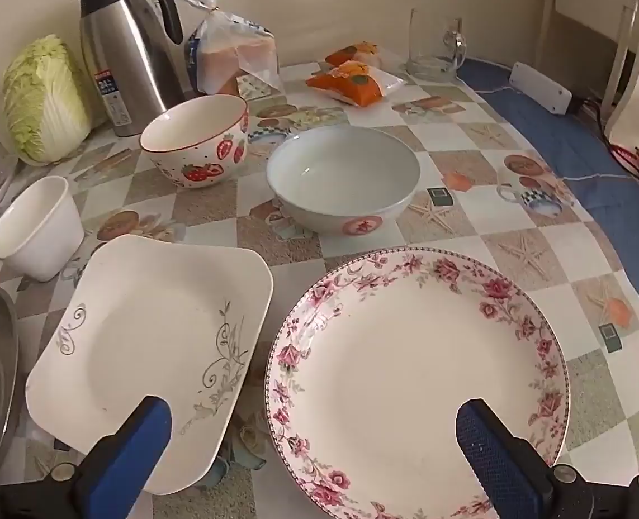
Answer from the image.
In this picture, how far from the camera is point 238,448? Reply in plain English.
Its depth is about 173 millimeters.
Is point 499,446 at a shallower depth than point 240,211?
yes
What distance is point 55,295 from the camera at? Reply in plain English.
Depth: 260 millimeters.
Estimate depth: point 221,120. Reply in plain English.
Point 221,120 sits about 346 millimeters away.
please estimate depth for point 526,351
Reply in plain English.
186 millimeters from the camera.
